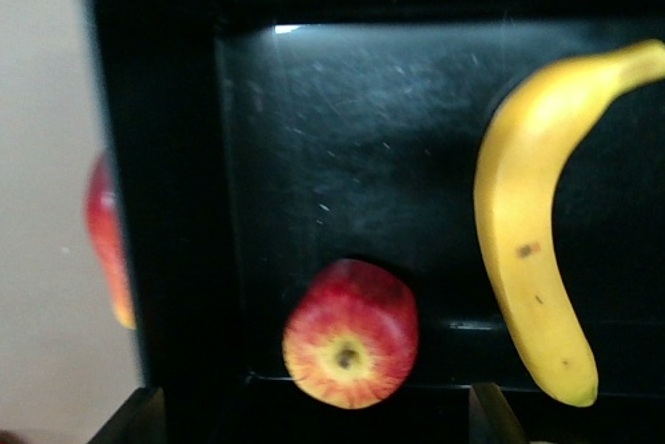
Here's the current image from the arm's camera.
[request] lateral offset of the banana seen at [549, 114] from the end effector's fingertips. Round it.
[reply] 10 centimeters to the right
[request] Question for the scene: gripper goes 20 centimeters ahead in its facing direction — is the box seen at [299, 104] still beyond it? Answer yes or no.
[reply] No
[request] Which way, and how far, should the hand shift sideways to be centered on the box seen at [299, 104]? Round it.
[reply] 2 centimeters to the left
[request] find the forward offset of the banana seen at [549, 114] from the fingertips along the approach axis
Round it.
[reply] Around 8 centimeters
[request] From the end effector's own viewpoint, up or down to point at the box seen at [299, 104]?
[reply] Up
